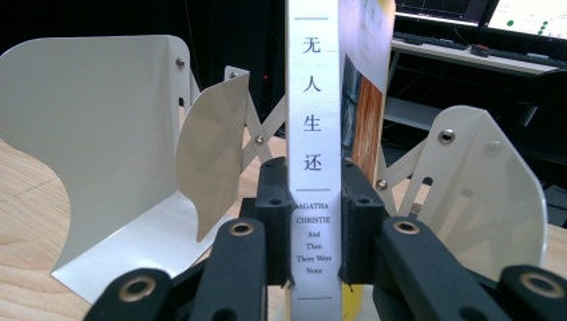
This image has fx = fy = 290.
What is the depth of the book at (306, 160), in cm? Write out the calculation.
True span ≈ 1.5 cm
Edge pixels: (286, 160), (340, 160)
Span in the image = 340 − 286 = 54 px
Distance from the camera = focal length × true span / span in the image = 290 × 1.5 / 54 = 8.1 cm
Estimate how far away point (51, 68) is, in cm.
18.5
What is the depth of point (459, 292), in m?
0.050
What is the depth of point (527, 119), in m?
1.561
